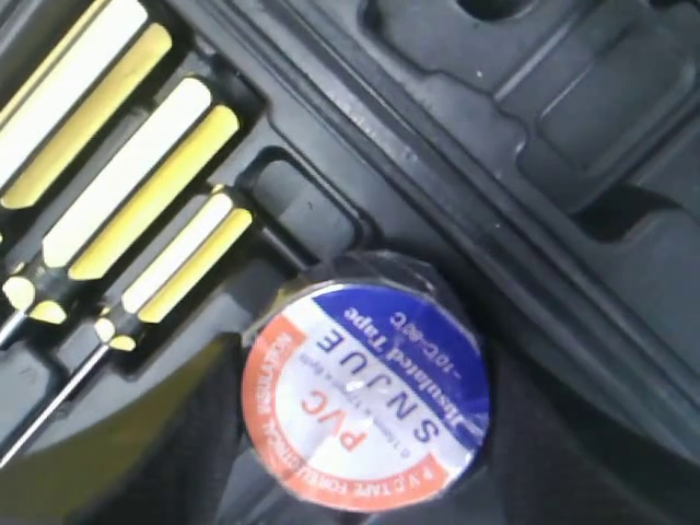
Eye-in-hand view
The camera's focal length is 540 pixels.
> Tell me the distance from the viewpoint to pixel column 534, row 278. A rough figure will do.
It's about 12 cm away.
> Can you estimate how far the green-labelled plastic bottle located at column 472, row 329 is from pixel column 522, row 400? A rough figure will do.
This image doesn't seem to have a green-labelled plastic bottle in it.
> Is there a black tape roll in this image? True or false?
True
